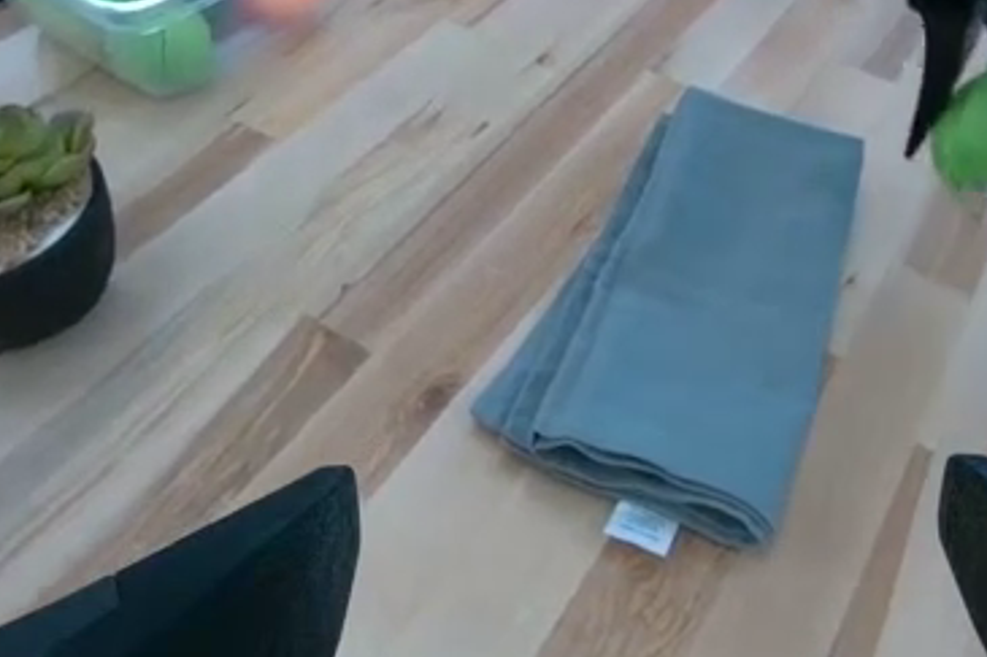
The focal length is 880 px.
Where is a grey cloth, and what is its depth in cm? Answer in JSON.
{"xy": [650, 396], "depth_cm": 35.7}
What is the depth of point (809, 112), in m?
0.517
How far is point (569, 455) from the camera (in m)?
0.343
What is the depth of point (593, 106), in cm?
50.8
